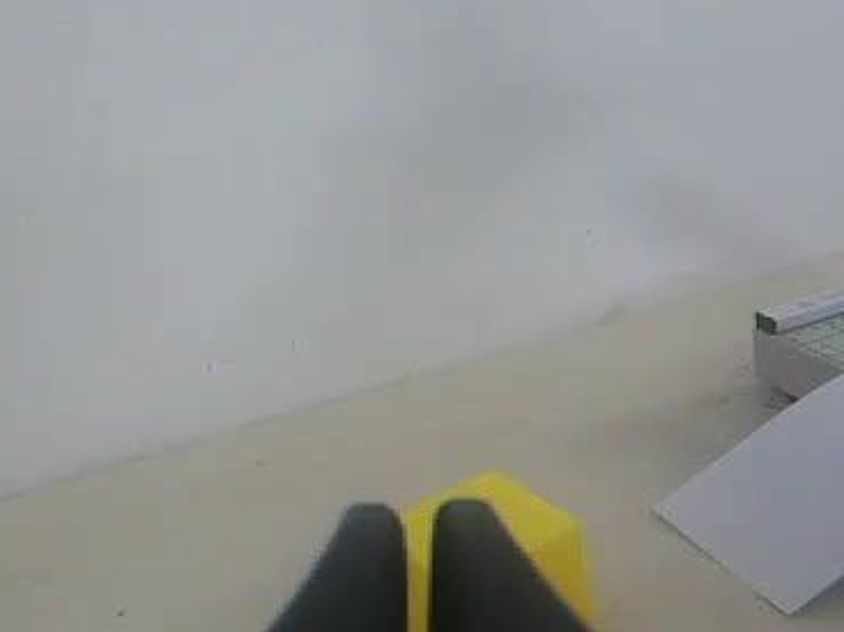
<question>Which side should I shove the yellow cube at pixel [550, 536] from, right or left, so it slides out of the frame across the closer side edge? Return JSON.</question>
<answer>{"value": "left"}</answer>
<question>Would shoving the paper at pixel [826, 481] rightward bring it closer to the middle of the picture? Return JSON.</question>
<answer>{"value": "no"}</answer>
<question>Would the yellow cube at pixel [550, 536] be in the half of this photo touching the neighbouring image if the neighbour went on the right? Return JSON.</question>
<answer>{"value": "yes"}</answer>
